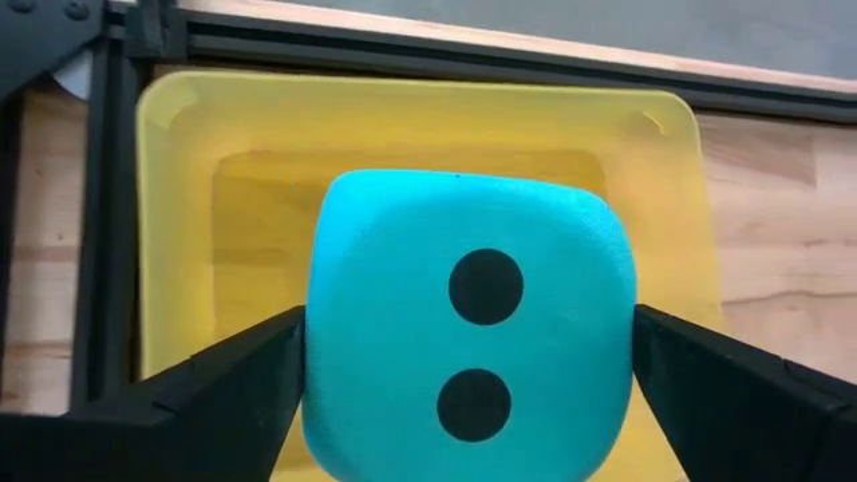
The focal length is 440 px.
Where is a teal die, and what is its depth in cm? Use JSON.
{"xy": [474, 285], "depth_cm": 9.8}
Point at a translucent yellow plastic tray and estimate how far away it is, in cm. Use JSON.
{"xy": [251, 135], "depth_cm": 21.6}
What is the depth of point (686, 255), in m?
0.233
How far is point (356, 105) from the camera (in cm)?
19.4
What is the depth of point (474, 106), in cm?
20.9
